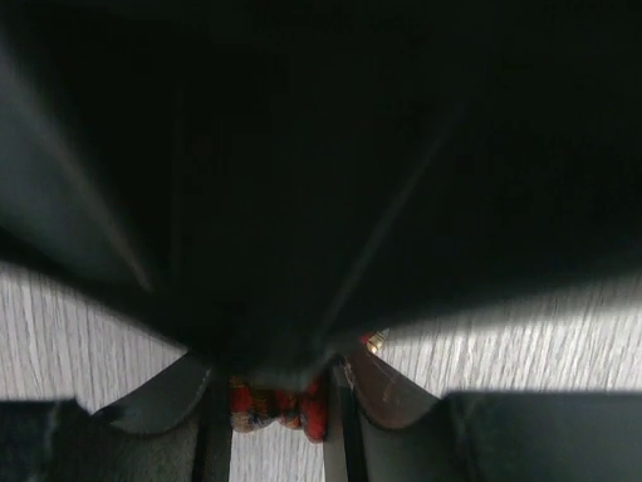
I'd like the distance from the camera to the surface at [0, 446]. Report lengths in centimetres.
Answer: About 3.1 cm.
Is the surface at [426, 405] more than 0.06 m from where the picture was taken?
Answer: Yes.
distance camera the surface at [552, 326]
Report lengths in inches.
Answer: About 6.1 in.
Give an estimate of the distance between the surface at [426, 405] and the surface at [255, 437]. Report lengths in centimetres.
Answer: About 10.6 cm.
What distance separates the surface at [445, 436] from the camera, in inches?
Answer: About 1.7 in.
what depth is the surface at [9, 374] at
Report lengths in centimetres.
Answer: About 16.3 cm.
